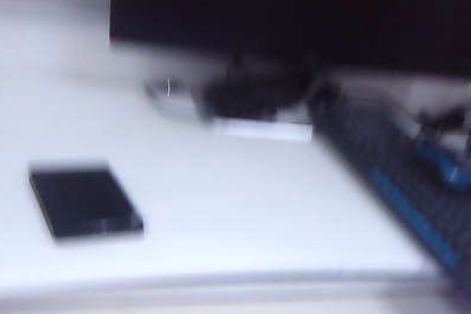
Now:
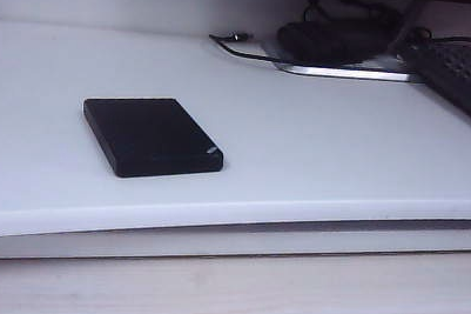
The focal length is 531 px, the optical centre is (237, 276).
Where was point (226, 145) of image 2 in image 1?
[149, 208]
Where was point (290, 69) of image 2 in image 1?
[213, 122]
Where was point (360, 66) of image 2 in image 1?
[273, 118]
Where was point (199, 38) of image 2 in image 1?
[134, 87]
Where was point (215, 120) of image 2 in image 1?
[142, 182]
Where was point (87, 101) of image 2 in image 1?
[32, 168]
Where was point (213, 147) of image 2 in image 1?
[136, 216]
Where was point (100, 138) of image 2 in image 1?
[43, 206]
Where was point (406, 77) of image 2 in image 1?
[313, 131]
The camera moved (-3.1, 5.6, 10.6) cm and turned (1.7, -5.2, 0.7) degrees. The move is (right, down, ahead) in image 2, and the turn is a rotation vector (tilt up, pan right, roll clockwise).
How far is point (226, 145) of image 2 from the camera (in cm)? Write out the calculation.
Same point in image 1: (149, 208)
Lens distortion: small
Without the rotation = (149, 208) rotated by (-1.7, 5.2, -0.7) degrees = (197, 225)
Shift in y = 225 − 145 = 80 px
Pixels from centre = 225 − 276 = -51 px
Depth = (focal length × move down − pixels from centre × move ahead) ÷ shift = (531 × 5.6 − (-51) × 10.6) ÷ 80 = (2973.6 − (-540.6)) ÷ 80 = 3514.2 ÷ 80 = 43.9 cm
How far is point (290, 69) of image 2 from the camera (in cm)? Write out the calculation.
Same point in image 1: (213, 122)
Lens distortion: small
Without the rotation = (213, 122) rotated by (-1.7, 5.2, -0.7) degrees = (259, 139)
Shift in y = 139 − 69 = 70 px
Pixels from centre = 139 − 276 = -137 px
Depth = (focal length × move down − pixels from centre × move ahead) ÷ shift = (531 × 5.6 − (-137) × 10.6) ÷ 70 = (2973.6 − (-1452.2)) ÷ 70 = 4425.8 ÷ 70 = 63.2 cm
